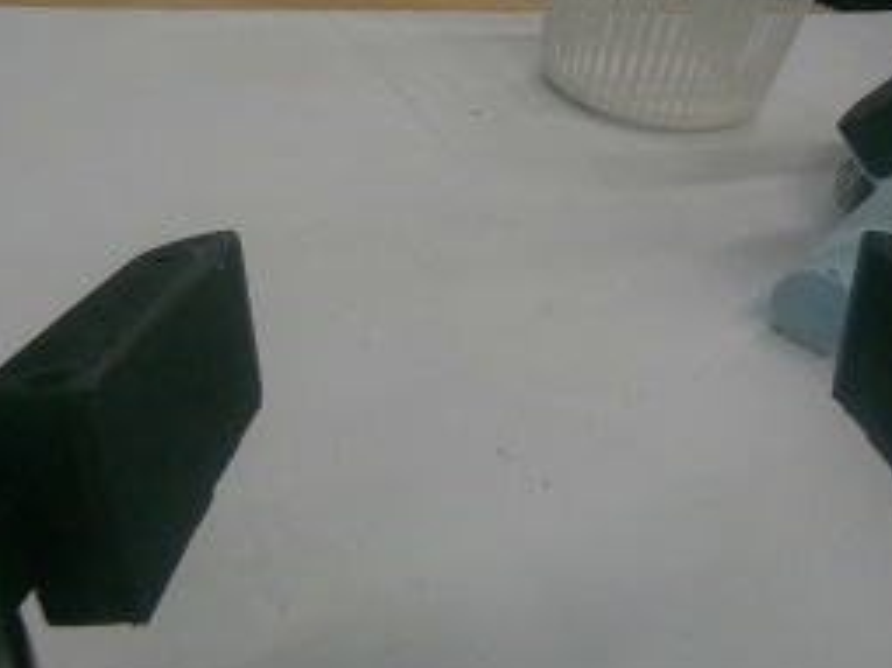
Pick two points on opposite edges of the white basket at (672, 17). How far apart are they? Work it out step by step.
Real size ≈ 12.2 cm
Opposite edges: (547, 17), (802, 17)
Size in pixels = 802 − 547 = 255 px
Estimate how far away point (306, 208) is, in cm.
26.9
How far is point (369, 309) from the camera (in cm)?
23.2
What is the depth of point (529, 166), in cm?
32.6
